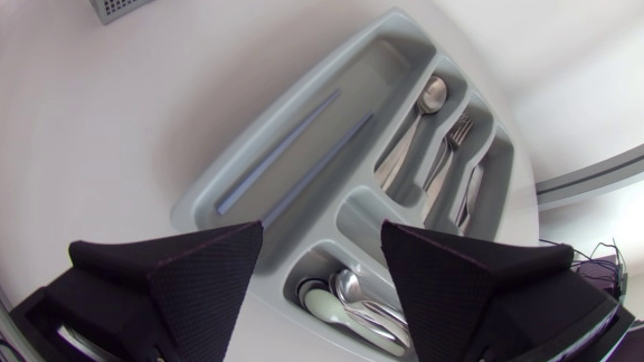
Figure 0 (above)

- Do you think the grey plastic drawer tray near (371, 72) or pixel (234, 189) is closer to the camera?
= pixel (234, 189)
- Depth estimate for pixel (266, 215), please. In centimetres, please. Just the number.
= 20.8
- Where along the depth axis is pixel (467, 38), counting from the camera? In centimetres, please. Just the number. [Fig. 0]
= 47.5
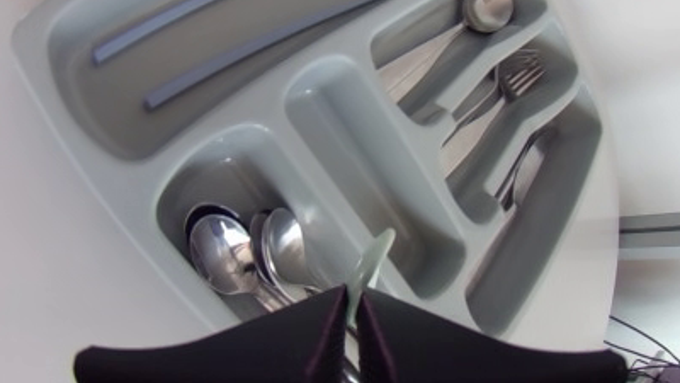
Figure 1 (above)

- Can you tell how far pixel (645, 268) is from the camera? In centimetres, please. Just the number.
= 71.2
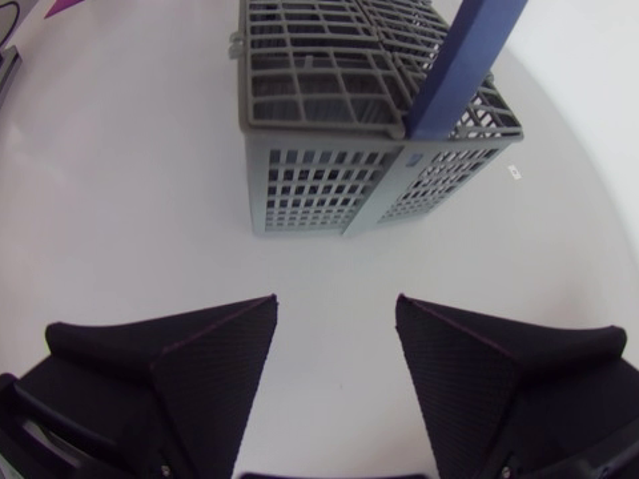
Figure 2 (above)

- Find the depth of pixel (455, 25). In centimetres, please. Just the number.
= 7.0
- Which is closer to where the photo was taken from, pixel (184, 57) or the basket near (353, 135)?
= basket near (353, 135)
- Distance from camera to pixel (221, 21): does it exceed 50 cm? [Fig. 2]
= No.
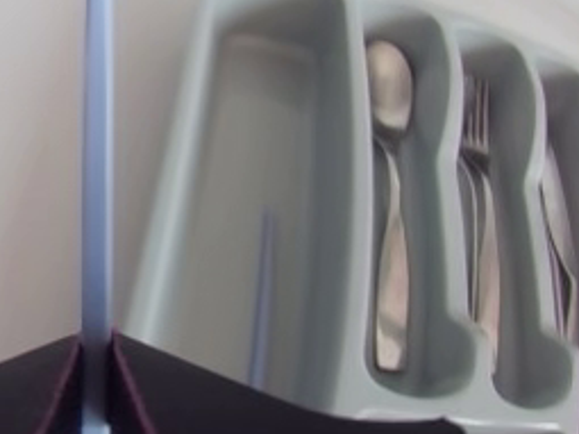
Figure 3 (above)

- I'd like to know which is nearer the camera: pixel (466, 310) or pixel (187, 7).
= pixel (466, 310)
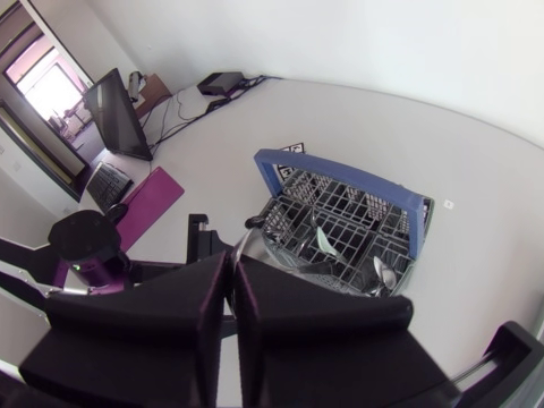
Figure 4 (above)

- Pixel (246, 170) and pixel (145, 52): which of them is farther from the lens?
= pixel (145, 52)
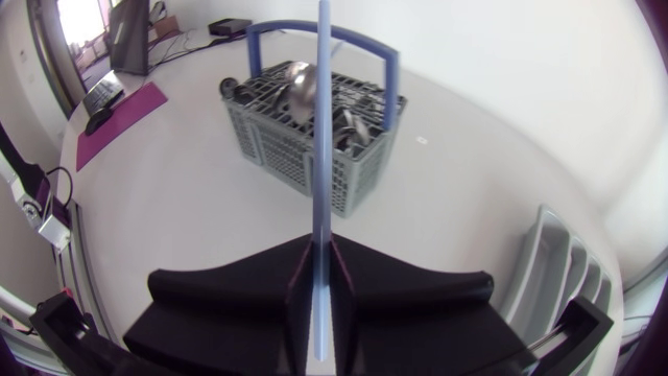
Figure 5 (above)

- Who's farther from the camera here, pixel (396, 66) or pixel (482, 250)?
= pixel (482, 250)
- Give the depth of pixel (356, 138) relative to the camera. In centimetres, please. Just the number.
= 22.4
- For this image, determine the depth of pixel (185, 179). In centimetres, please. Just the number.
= 35.8
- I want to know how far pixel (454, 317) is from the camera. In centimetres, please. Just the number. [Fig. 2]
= 7.3
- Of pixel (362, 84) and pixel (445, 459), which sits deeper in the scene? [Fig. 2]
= pixel (362, 84)
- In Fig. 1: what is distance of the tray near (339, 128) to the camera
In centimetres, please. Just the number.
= 19.4
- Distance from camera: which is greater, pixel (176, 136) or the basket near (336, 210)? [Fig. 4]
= pixel (176, 136)
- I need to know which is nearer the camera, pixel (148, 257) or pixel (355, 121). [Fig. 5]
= pixel (355, 121)
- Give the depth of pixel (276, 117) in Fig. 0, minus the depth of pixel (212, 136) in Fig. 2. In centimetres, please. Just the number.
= -4.9
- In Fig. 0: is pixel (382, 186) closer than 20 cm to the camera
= No.
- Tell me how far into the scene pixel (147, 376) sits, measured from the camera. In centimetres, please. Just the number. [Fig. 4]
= 3.5
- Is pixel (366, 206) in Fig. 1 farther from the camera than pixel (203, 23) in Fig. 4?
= No.
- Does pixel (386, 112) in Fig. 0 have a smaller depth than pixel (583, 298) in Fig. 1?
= Yes.
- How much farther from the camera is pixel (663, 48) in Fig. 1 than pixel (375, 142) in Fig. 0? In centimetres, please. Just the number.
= 22.4
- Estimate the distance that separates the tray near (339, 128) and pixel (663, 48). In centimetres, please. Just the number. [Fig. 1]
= 61.7
